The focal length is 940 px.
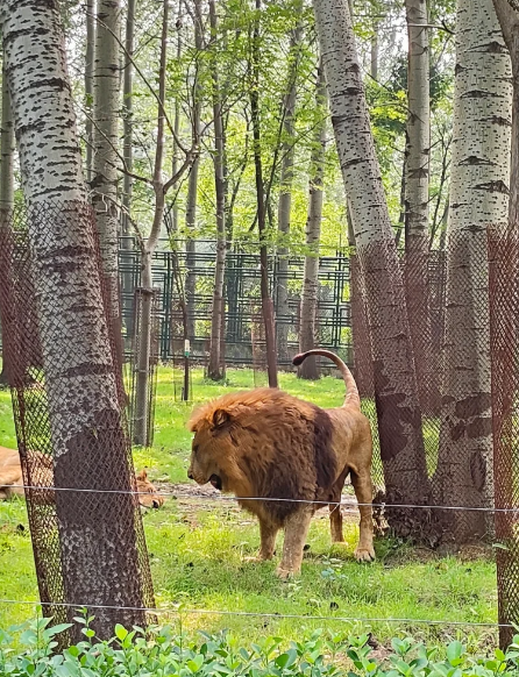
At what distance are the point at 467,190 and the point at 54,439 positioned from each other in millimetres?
4103

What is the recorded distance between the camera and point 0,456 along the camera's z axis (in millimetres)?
9694

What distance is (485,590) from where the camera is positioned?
20.3 feet

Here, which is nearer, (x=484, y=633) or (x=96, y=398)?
(x=96, y=398)

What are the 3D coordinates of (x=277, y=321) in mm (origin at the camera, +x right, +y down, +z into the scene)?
(505, -471, 26562)

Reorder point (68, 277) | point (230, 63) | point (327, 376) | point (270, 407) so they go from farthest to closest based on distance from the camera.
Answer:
point (327, 376) → point (230, 63) → point (270, 407) → point (68, 277)

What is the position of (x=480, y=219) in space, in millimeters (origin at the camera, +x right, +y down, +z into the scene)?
(1676, -906, 7234)

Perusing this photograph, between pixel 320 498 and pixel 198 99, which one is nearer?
pixel 320 498

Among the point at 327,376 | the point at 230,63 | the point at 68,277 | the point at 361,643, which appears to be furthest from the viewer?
the point at 327,376

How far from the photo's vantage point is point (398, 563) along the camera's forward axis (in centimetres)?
714

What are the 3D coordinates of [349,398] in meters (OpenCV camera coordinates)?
(0.77, 0.51, 8.03)

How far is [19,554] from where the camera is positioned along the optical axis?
710 cm

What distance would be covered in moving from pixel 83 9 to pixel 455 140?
26.6 ft

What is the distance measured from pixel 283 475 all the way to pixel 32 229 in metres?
3.23

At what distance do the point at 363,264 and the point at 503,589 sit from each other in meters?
3.64

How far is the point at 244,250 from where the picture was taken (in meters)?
29.7

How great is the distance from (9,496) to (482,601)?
16.2 ft

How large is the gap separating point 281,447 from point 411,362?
1.39 meters

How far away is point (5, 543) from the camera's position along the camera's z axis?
7348 mm

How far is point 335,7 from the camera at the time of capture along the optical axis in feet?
25.5

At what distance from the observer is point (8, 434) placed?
1227 cm

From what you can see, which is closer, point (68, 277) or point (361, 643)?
point (361, 643)

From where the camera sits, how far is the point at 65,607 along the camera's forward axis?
4402 mm
